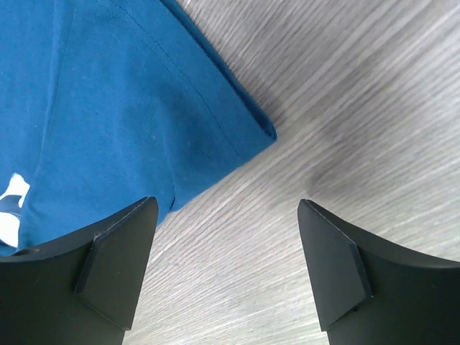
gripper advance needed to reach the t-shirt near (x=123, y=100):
7.4 cm.
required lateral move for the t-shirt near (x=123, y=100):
Left.
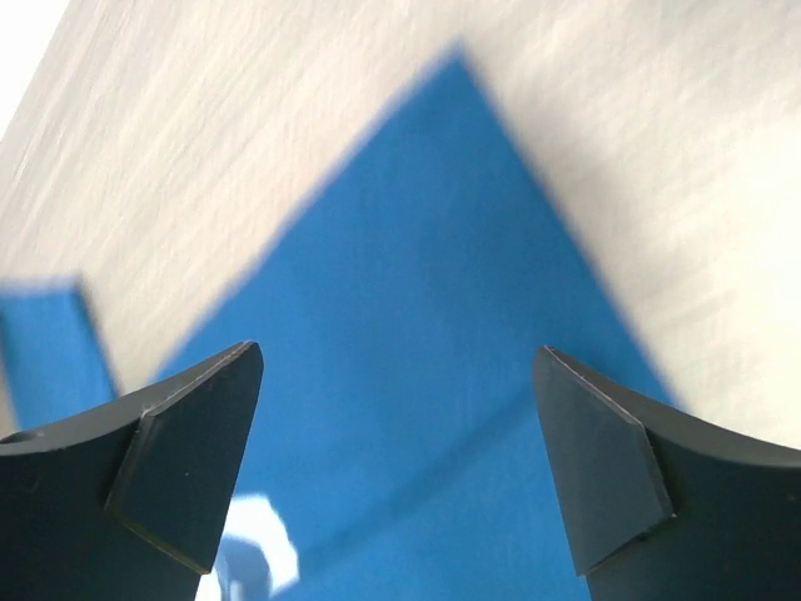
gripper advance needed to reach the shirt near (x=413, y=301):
8.2 cm.
